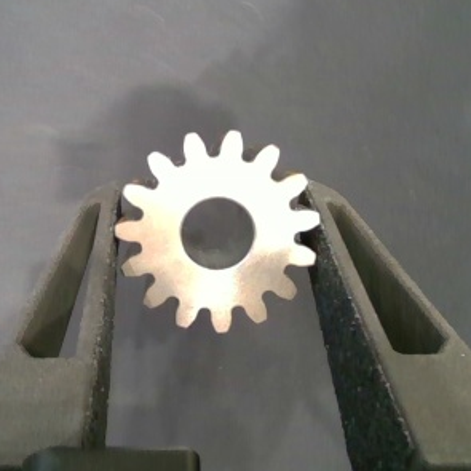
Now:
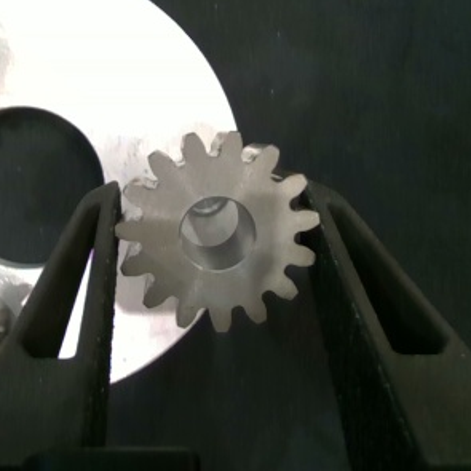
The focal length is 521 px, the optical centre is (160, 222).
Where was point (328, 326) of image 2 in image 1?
on the gripper
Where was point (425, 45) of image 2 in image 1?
out of view
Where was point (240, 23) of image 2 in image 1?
out of view
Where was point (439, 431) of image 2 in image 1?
on the gripper
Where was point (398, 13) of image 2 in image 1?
out of view
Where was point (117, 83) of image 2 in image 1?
out of view
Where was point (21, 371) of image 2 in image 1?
on the gripper
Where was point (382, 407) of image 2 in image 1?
on the gripper
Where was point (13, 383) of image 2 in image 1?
on the gripper
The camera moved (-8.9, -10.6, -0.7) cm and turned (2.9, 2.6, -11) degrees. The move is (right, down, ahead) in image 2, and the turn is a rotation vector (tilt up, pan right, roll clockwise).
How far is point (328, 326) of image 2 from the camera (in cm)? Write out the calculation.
Match in image 1: it moves with the camera, so can't triangulate
Depth ≈ 10.1 cm
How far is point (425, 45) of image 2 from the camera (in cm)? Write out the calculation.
Match in image 1: out of view, so can't triangulate
Depth ≈ 16.4 cm
